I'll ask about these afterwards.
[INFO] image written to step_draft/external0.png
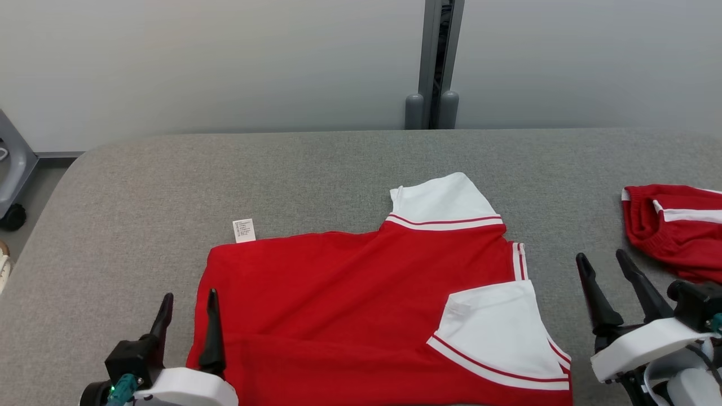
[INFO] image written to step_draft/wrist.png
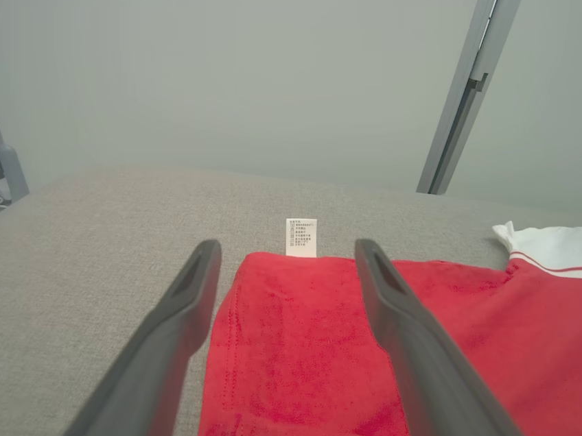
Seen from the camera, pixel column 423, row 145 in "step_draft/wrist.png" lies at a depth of 696 millimeters.
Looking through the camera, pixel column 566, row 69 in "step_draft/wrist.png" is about 607 millimeters away.
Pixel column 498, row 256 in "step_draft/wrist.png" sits 317 millimeters from the camera.
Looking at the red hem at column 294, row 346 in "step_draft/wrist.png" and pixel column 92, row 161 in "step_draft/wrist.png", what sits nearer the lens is the red hem at column 294, row 346 in "step_draft/wrist.png".
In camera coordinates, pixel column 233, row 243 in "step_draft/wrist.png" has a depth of 301 millimeters.
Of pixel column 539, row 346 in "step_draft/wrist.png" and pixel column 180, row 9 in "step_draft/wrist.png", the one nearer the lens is pixel column 539, row 346 in "step_draft/wrist.png".
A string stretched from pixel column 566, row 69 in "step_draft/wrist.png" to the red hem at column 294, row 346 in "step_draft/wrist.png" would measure 745 millimeters.
